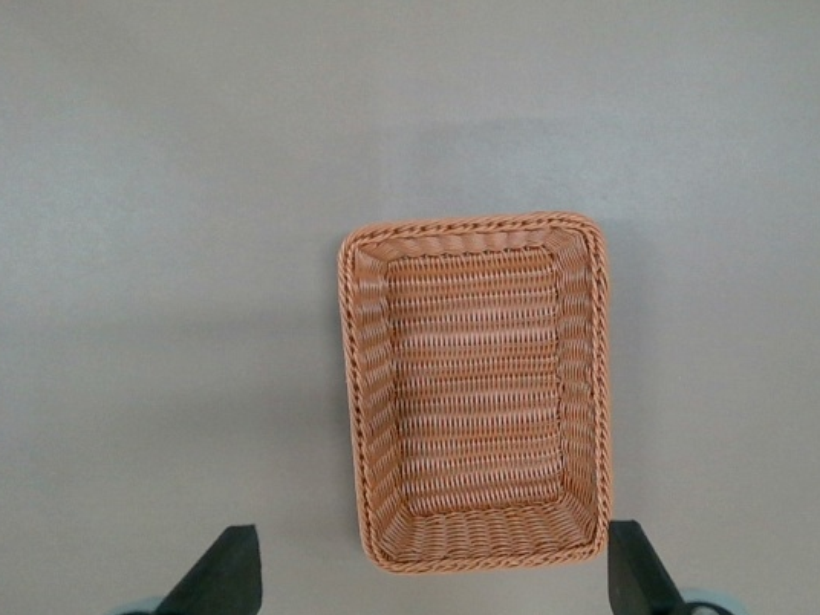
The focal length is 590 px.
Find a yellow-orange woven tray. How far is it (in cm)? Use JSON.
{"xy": [475, 315], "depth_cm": 60.1}
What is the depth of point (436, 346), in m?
0.606
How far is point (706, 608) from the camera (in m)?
0.106
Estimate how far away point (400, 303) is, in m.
0.600
